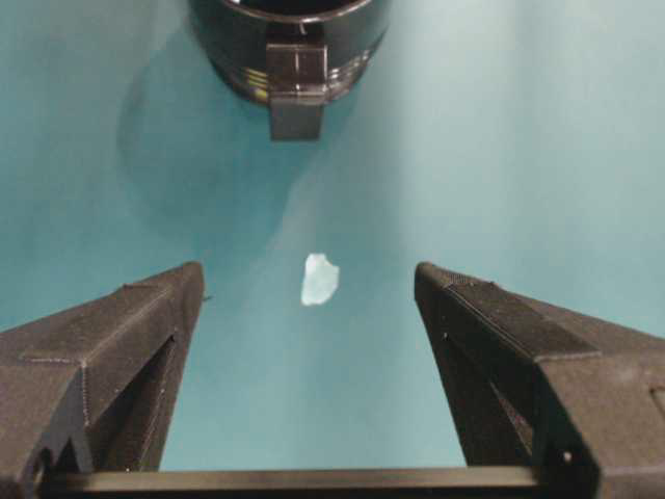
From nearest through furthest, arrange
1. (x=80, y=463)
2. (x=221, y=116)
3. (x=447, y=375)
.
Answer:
1. (x=80, y=463)
2. (x=447, y=375)
3. (x=221, y=116)

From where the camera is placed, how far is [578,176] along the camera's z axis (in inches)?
9.58

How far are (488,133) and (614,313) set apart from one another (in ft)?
0.257

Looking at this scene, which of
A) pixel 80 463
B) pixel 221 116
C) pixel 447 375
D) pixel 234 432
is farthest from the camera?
pixel 221 116

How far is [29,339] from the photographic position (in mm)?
104

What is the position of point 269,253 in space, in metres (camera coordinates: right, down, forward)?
(-0.018, 0.003, 0.231)

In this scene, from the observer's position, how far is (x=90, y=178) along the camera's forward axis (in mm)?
233

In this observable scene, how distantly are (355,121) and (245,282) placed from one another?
72mm

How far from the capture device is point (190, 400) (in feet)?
0.717

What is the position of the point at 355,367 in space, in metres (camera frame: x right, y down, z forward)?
(0.012, 0.041, 0.224)

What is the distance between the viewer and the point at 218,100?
0.242m

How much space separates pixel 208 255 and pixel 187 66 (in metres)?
0.072

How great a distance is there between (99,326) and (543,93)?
0.651 ft

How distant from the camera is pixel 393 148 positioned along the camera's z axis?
0.793ft

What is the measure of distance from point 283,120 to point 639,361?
0.131m

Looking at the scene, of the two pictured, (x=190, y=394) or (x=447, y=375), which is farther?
(x=190, y=394)

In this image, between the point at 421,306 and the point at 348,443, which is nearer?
the point at 421,306

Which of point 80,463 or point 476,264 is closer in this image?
point 80,463

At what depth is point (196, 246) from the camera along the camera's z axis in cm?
23.0

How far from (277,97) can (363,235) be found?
2.63 inches

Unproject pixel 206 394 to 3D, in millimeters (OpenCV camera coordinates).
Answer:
(-38, 49, 219)

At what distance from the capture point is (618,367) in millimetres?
94

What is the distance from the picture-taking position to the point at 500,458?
124 mm
